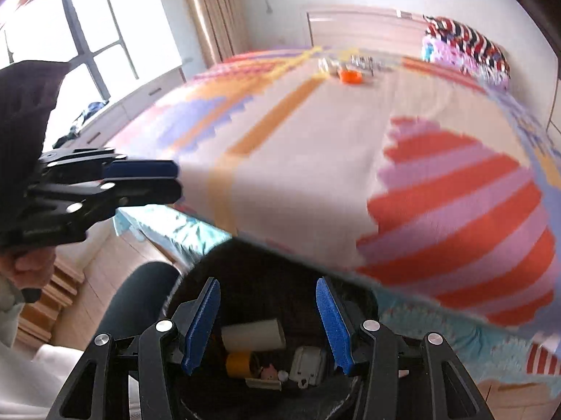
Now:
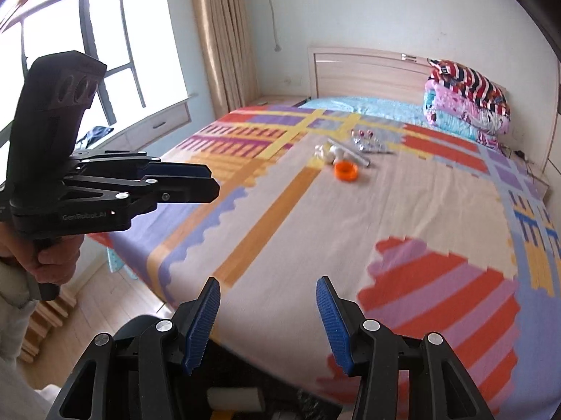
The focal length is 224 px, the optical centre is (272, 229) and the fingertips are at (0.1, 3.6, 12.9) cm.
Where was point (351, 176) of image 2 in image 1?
[356, 80]
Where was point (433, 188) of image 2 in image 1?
[437, 93]
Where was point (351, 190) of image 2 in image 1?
[357, 89]
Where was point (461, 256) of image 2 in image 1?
[475, 137]
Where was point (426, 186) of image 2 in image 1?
[429, 91]
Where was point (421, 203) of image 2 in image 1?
[427, 101]
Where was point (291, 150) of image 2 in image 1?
[294, 70]
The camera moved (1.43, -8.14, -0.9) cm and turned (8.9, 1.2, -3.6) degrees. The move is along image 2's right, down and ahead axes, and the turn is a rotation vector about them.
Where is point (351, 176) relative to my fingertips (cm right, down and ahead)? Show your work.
Match in image 1: (356, 80)
Lens distortion: too large to triangulate
Depth by eye ≈ 26.4 cm
Right of the camera ≈ 9.9 cm
Down from the camera ≈ -6.7 cm
Offset = (right, down, depth) - fingertips = (9.9, -6.7, 26.4) - (0.1, 3.6, 12.9) = (9.8, -10.3, 13.5) cm
Would the fingertips close on that exact spot? no
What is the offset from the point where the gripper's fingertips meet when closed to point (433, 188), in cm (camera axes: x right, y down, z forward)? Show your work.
Match in image 1: (437, 93)
Lens distortion: too large to triangulate
Depth by eye ≈ 23.6 cm
Right of the camera ≈ 21.3 cm
Down from the camera ≈ -5.5 cm
Offset = (right, down, depth) - fingertips = (21.3, -5.5, 23.6) - (0.1, 3.6, 12.9) = (21.2, -9.1, 10.7) cm
Would the fingertips close on that exact spot? no
